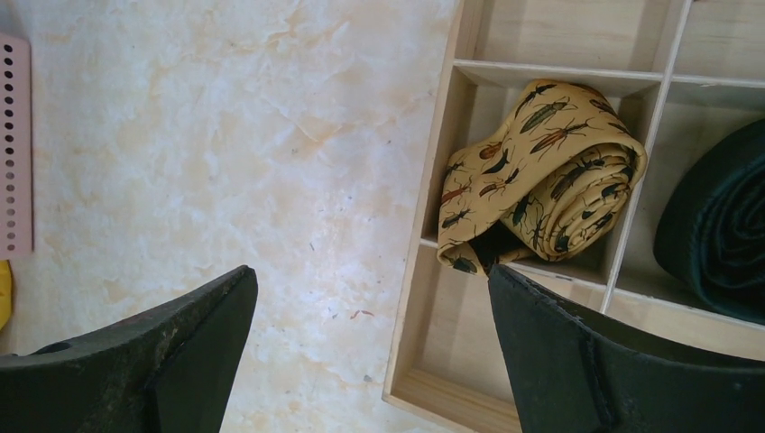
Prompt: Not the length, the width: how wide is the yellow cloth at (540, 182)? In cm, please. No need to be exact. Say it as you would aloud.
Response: Eleven centimetres

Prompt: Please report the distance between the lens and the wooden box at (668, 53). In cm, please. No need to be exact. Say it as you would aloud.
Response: Nineteen centimetres

